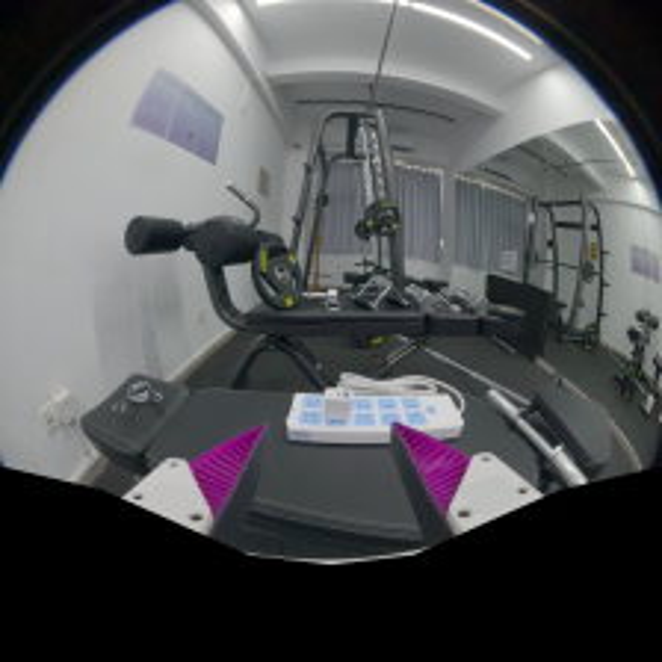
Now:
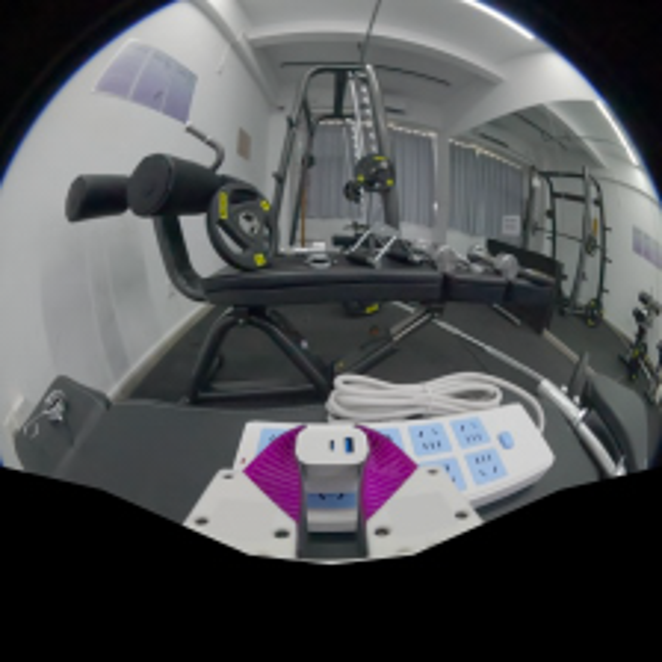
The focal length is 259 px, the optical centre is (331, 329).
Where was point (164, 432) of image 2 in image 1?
[241, 404]
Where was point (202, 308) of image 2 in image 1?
[227, 333]
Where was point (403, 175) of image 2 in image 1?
[411, 213]
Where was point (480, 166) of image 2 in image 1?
[484, 201]
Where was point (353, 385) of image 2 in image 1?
[352, 379]
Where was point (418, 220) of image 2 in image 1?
[425, 256]
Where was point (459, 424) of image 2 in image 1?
[405, 399]
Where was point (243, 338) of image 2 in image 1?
[264, 362]
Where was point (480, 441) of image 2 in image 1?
[415, 408]
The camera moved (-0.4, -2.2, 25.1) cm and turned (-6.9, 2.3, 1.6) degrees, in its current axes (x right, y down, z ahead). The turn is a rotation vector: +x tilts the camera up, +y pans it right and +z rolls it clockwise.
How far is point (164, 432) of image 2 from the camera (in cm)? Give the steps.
In image 1: (241, 404)
Lens distortion: too large to triangulate
Estimated depth ≈ 22.6 cm
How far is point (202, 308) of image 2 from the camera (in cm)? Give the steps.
In image 1: (227, 333)
Lens distortion: too large to triangulate
Estimated depth ≈ 177.9 cm
